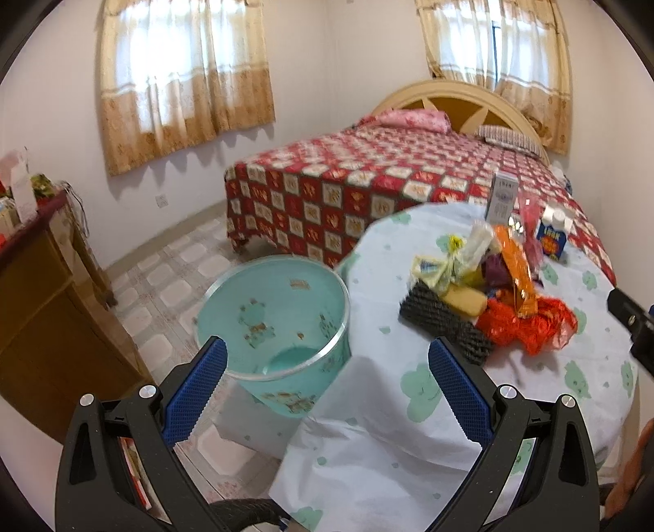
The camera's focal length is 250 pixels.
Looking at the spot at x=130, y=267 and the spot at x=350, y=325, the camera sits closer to the spot at x=350, y=325.
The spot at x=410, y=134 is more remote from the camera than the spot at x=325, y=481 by 56 inches.
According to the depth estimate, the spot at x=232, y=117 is 67 inches from the camera.
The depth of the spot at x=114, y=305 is 46 inches.
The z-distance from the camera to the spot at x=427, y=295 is 11 inches.
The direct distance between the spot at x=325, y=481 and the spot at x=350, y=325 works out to 7 inches.
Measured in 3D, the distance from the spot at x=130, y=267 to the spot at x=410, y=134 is 93 inches.
